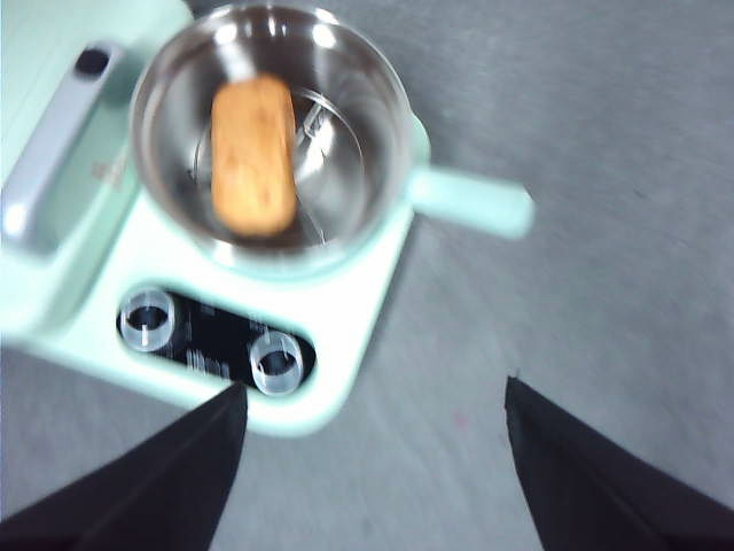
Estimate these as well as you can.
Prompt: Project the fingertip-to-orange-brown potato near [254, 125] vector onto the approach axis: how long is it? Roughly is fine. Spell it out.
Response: nineteen centimetres

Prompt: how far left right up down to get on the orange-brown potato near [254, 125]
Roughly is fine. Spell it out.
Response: left by seven centimetres, up by five centimetres

